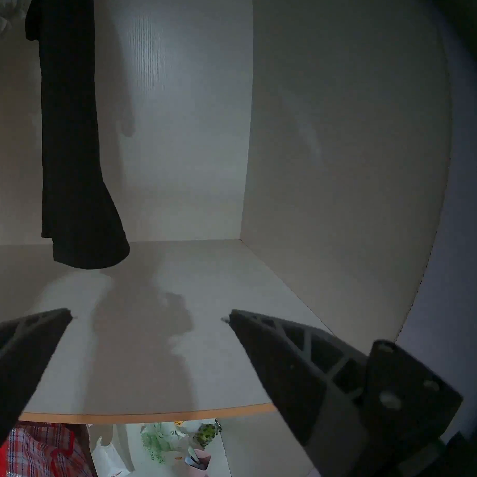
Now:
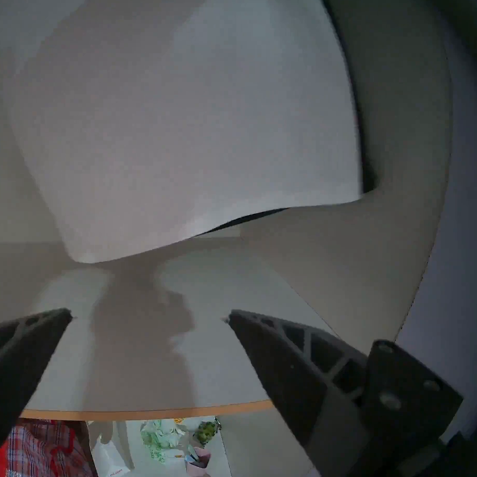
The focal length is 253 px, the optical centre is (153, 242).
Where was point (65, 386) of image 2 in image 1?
[65, 387]
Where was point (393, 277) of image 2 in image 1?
[392, 277]
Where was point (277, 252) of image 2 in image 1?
[277, 253]
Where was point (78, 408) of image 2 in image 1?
[78, 411]
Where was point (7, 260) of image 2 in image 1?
[7, 262]
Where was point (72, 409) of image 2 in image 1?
[72, 412]
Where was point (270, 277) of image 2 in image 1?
[270, 278]
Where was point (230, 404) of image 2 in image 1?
[229, 405]
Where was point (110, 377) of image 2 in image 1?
[110, 378]
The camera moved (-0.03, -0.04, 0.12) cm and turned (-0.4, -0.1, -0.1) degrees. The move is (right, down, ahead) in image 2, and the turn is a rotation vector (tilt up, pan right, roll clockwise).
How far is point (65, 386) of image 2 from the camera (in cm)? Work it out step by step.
Match in image 1: (65, 387)
Lens distortion: too large to triangulate
Depth: about 29.8 cm
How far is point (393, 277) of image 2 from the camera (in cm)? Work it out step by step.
Match in image 1: (392, 277)
Lens distortion: too large to triangulate
Depth: about 26.2 cm
